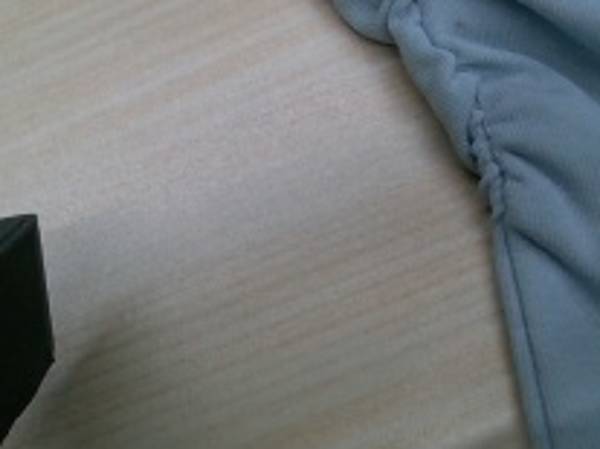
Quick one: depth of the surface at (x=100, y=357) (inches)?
4.0 inches
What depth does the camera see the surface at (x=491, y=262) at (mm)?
101 millimetres
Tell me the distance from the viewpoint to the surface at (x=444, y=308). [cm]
10.2 centimetres
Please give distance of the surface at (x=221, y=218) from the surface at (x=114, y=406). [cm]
3.5 centimetres
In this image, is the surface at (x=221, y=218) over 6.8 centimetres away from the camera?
Yep
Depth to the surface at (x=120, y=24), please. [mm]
123 millimetres
